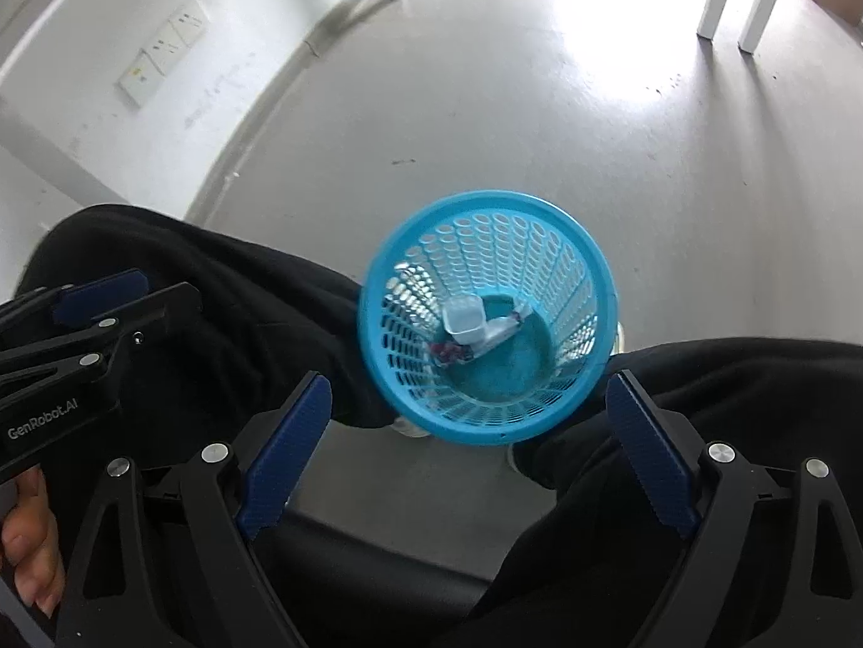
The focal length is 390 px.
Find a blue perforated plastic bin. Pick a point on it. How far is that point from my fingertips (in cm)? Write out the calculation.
Where the fingertips would meet: pixel (471, 380), depth ≈ 12.9 cm
Blue perforated plastic bin: pixel (500, 246), depth ≈ 51.0 cm
Ahead = object depth - fingertip depth = 51.0 - 12.9 = 38.1 cm
Right of the fingertips ≈ 4.2 cm
Down from the fingertips ≈ -7.3 cm
Distance = √(ahead² + right² + down²) = √(38.1² + 4.2² + (-7.3)²) = 39.0 cm
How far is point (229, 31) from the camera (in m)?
0.638
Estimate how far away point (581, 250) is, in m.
0.397
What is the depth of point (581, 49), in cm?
84.2
